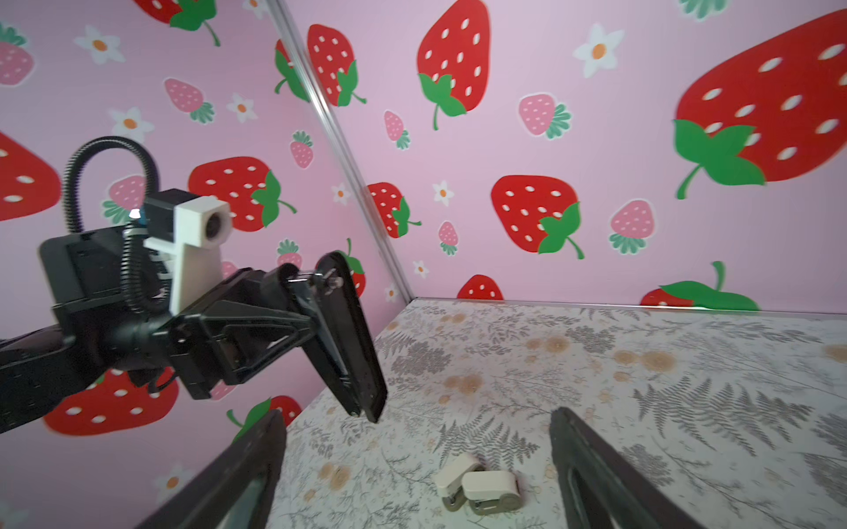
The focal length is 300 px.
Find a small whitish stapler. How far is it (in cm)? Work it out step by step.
Position in the image: (489, 489)
Edge pixels: (464, 495), (517, 487)
Size in pixels = √((517 - 464)² + (495 - 487)²) = 54 px
Real size ≈ 6.3 cm
Distance = focal length · real size / size in pixels = 300 · 6.3 / 54 = 35.0 cm
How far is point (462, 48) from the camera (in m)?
0.559
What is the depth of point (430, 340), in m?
0.728
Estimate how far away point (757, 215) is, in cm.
41.4
